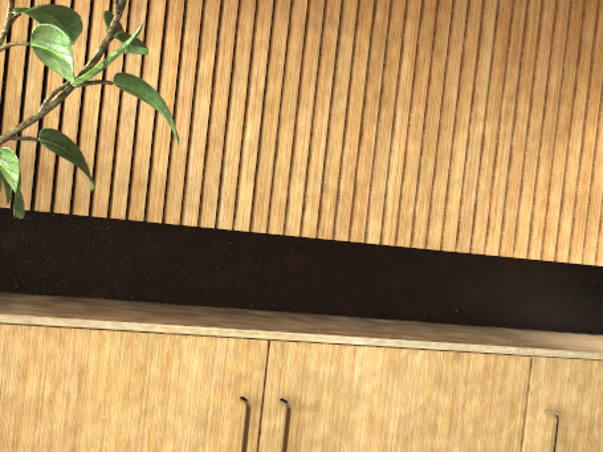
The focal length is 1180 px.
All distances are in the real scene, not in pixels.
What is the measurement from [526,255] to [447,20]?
122 cm

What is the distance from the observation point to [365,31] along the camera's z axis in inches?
213

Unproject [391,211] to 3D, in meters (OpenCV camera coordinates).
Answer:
(0.42, -0.07, 5.50)

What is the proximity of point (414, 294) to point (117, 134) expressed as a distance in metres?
1.69

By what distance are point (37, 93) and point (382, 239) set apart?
5.57 feet

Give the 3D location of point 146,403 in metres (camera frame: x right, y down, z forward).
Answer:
(-0.60, 0.68, 4.53)

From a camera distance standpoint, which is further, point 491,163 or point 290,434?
point 491,163

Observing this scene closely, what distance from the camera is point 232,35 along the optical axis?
5194 millimetres

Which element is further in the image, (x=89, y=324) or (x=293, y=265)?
(x=293, y=265)

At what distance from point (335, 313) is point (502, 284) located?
92cm

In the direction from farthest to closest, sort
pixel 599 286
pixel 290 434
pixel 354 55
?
pixel 599 286
pixel 354 55
pixel 290 434

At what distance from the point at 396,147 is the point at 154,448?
185 centimetres

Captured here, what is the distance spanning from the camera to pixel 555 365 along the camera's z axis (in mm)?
5155

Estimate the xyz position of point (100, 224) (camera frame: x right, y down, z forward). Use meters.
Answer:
(-0.89, -0.01, 5.24)

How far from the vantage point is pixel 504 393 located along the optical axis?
200 inches

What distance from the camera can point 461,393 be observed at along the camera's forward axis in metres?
5.00

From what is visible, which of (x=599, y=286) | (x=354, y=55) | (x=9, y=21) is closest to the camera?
(x=9, y=21)

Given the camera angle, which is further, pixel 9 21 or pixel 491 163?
pixel 491 163

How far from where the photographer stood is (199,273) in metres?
5.41

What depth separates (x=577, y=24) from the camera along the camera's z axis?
19.0 feet

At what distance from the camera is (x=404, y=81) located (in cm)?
549

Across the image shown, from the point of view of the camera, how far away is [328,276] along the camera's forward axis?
18.5ft

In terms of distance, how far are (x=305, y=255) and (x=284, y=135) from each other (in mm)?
619
